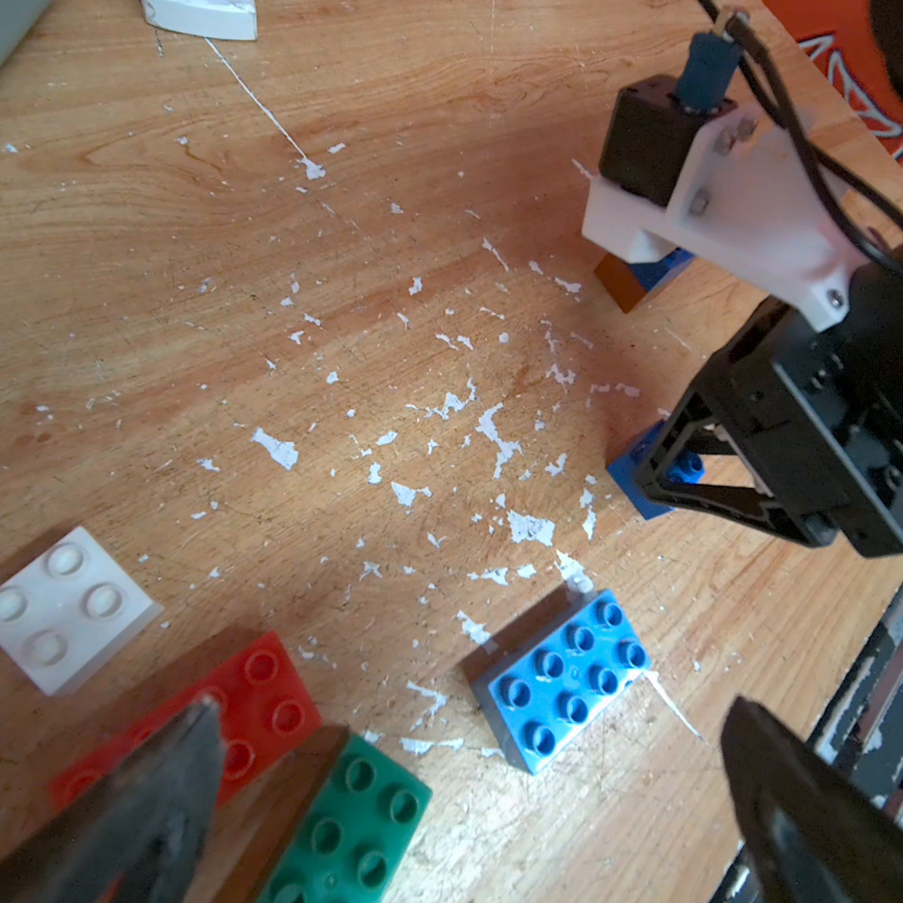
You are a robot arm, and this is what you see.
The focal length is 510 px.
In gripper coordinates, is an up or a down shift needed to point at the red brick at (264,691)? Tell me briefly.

It's down.

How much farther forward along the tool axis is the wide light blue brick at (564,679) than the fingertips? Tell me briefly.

2.7 in forward.

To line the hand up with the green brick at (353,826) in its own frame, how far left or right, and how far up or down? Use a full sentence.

Move the gripper 1.3 in to the left and 3.0 in down.

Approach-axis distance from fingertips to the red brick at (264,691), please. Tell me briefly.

That'd be 1.7 in.

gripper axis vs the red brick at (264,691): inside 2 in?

no

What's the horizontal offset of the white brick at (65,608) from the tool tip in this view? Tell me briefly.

4.6 in to the left, roughly.

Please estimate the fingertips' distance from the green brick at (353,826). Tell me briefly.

3.4 in.

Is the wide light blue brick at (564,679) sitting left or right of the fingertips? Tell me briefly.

The wide light blue brick at (564,679)? right.

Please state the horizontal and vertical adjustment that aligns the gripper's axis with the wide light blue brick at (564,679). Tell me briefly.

You'd move 1.4 in to the right and 2.8 in down.

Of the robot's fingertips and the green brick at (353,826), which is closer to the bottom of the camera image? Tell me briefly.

The green brick at (353,826) is closer to the bottom edge than the robot's fingertips.

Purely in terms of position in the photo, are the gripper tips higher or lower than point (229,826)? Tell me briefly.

In the photo, the gripper tips appear higher than point (229,826).

